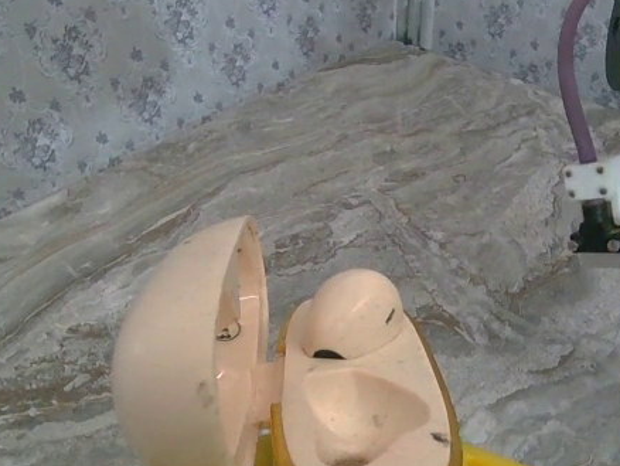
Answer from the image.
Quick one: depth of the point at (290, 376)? Depth: 3 inches.
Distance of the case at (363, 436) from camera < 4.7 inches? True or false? True.
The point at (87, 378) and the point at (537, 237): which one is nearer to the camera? Going with the point at (87, 378).
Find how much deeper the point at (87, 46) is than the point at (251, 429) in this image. 17 inches behind.
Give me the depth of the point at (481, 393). I'd estimate 13 inches.
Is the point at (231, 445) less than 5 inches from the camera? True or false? True.
